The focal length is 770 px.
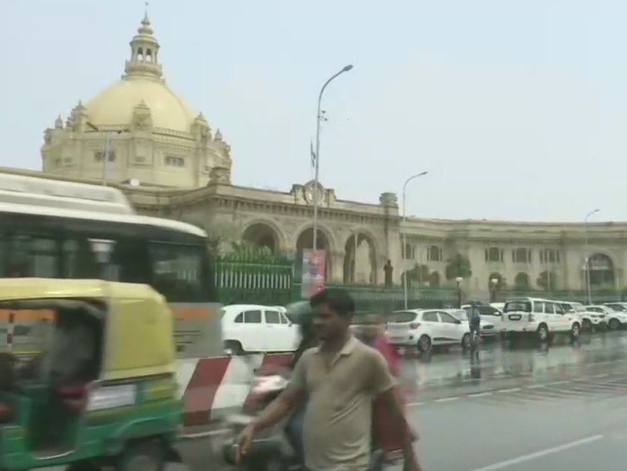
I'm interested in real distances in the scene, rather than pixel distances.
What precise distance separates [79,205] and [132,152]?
2237 inches

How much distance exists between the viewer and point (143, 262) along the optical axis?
44.2 ft

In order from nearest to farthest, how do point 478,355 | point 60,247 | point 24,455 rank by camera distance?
point 24,455 → point 60,247 → point 478,355

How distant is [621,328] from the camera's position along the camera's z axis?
4119cm

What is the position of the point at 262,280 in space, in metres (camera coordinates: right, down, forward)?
(-1.78, 1.58, 26.81)

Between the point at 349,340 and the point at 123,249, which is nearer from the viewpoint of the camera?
the point at 349,340

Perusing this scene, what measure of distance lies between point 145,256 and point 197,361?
4272mm

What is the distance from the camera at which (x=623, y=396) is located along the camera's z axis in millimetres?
12964

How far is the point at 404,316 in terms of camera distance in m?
25.1

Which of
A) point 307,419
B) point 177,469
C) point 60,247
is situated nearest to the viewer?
point 307,419

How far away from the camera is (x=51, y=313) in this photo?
669cm

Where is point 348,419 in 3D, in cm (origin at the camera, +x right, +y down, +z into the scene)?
(16, 86, 359)

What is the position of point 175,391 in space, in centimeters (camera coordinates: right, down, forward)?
(-124, 141, 699)

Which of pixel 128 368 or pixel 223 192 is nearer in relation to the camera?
pixel 128 368

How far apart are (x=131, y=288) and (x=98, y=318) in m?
0.40

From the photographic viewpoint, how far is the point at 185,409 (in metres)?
9.66

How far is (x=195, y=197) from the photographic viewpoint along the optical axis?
55719mm

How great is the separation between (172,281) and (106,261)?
142 centimetres

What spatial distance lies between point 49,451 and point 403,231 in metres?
66.6

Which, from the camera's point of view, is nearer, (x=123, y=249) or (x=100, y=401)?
(x=100, y=401)

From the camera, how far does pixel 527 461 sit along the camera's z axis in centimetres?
783

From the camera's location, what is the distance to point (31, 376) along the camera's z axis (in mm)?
6528

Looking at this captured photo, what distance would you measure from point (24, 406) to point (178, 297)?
8013mm
